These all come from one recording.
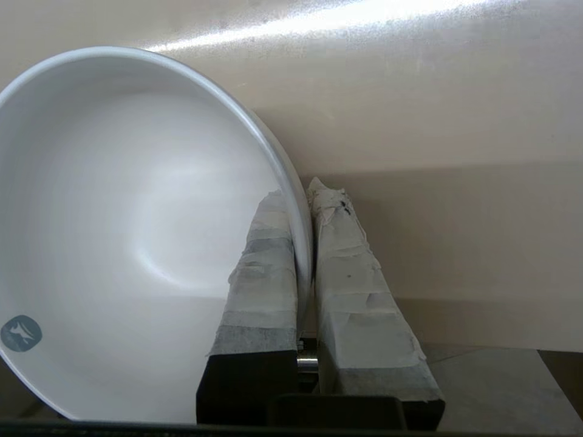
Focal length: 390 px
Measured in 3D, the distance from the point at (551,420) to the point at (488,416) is 16 cm.
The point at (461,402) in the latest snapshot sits 120 cm from the camera.
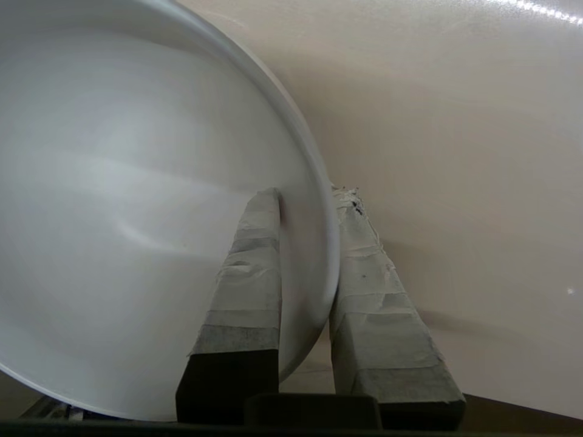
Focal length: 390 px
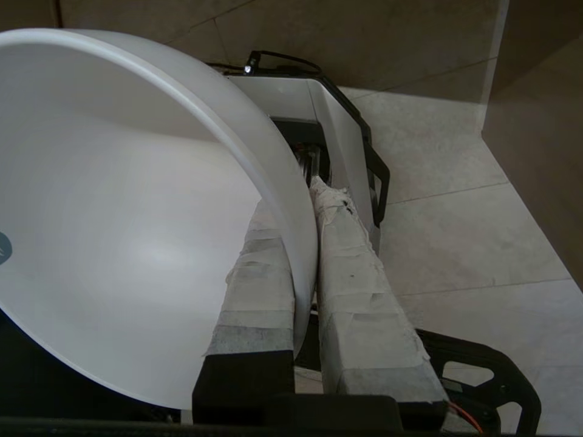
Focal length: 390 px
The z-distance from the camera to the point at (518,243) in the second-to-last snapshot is 18 cm.
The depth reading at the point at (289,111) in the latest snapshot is 95 cm.
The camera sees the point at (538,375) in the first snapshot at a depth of 112 cm.
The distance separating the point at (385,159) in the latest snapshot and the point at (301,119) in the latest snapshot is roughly 34 cm.
